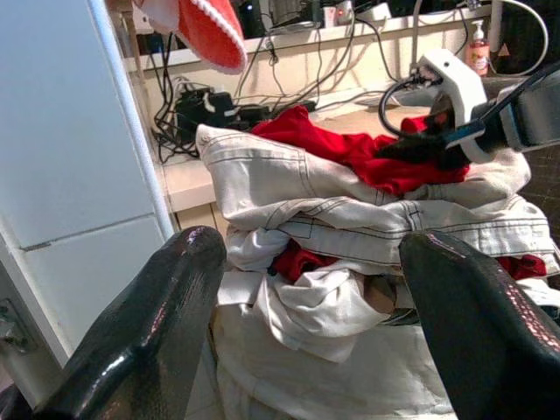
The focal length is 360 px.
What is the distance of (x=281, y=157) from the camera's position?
38.6 cm

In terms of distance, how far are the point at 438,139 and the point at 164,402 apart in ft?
1.099

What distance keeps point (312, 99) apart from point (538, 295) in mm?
937

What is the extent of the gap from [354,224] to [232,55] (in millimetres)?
283

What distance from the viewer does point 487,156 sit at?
325 millimetres

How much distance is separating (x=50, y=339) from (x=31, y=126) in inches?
8.08

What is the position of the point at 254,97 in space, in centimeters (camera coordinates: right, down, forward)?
(-8.7, -34.4, 109.0)

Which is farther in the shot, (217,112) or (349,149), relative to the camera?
(217,112)

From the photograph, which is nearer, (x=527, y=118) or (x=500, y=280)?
(x=500, y=280)

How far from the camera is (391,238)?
0.327 meters

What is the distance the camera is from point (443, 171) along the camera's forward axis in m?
0.360

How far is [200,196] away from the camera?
0.663 metres

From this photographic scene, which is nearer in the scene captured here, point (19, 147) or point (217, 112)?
point (19, 147)

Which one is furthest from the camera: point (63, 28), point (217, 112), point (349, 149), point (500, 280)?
point (217, 112)

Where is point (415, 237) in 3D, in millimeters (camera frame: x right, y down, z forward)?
(36, 7, 98)

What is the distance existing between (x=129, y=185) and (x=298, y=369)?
0.807 feet

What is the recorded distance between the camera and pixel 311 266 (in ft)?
1.156

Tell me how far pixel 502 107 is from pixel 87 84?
34.8cm

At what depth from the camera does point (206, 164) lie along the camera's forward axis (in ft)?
1.332

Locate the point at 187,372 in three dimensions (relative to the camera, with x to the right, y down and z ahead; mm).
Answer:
(-20, 35, 76)

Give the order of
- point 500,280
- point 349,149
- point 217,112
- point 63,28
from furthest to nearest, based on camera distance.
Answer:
point 217,112, point 349,149, point 63,28, point 500,280

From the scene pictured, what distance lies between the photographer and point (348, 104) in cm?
115.2

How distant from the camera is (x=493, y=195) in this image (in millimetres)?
350
